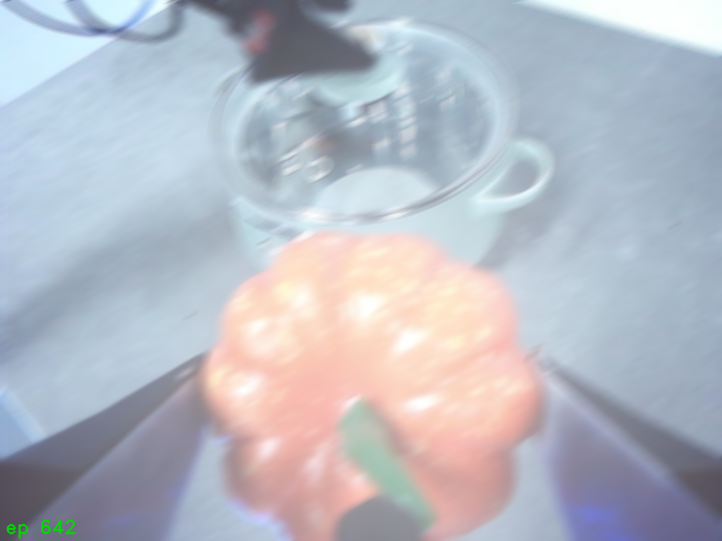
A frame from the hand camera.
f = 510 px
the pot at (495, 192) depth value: 38.1cm.
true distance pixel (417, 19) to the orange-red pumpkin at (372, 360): 73.6cm.
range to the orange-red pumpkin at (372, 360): 10.9cm.
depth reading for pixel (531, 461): 37.6cm.
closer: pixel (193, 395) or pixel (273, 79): Pixel (193, 395).
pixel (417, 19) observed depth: 73.6cm.
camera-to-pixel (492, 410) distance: 10.8cm.
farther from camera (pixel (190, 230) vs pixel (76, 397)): Pixel (190, 230).
